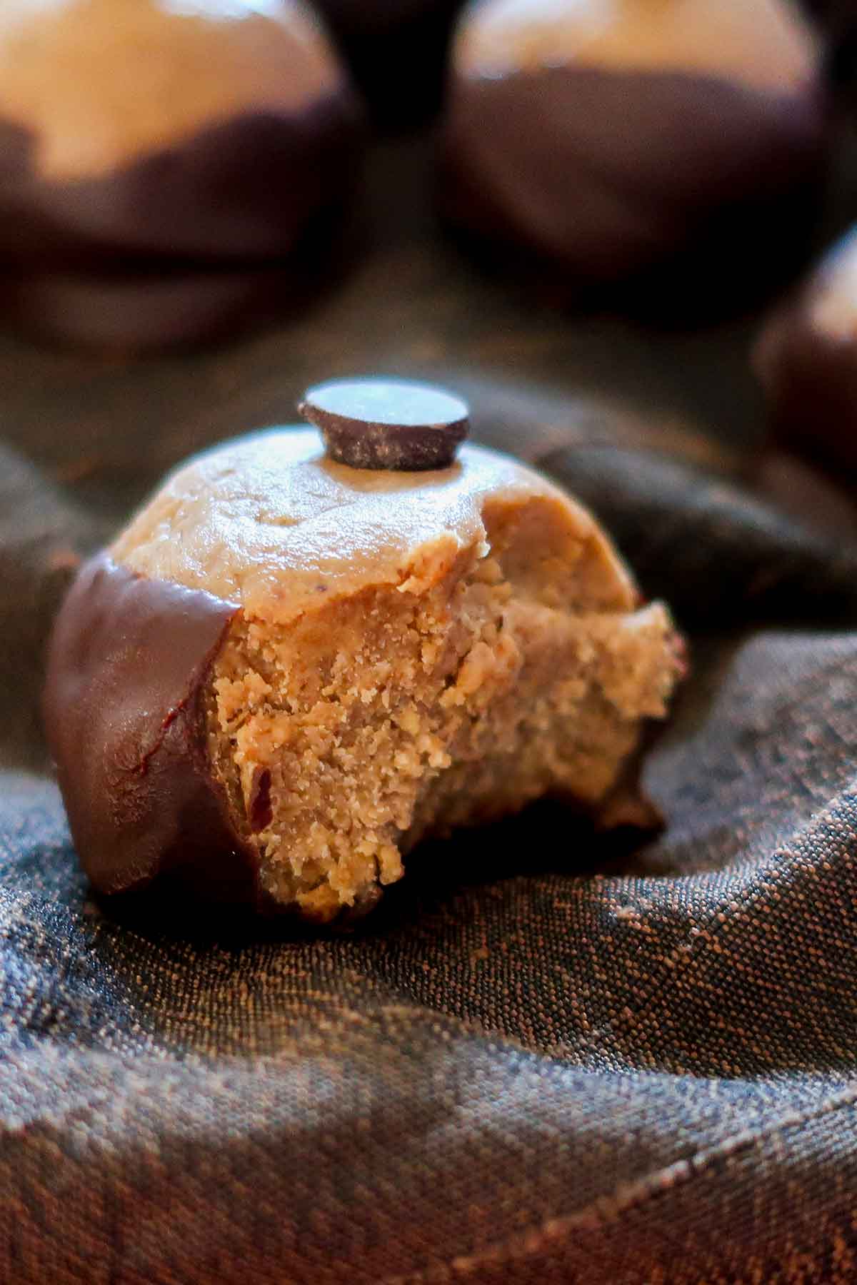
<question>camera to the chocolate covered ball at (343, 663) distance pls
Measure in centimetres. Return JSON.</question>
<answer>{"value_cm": 9.4}</answer>
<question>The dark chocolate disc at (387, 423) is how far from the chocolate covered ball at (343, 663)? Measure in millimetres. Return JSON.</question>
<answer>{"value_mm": 15}</answer>
